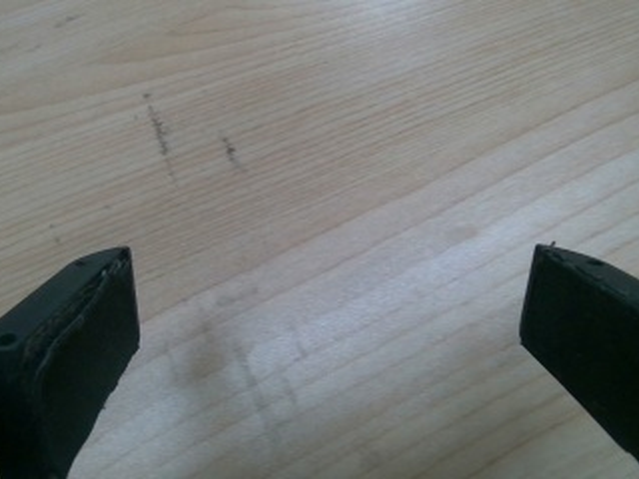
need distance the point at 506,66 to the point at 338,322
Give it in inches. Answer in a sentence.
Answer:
I'd say 4.3 inches.
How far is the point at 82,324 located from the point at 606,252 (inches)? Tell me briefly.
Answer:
roughly 5.4 inches
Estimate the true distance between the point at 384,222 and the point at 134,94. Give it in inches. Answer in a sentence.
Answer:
It's about 4.1 inches.
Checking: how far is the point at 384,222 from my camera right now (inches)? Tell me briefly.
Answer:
5.3 inches from the camera.
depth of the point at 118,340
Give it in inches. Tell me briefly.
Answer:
3.2 inches from the camera.
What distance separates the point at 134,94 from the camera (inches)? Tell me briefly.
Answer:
About 6.1 inches.
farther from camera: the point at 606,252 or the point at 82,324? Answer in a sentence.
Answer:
I'd go with the point at 606,252.
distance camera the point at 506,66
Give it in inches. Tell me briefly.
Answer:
6.2 inches, roughly.
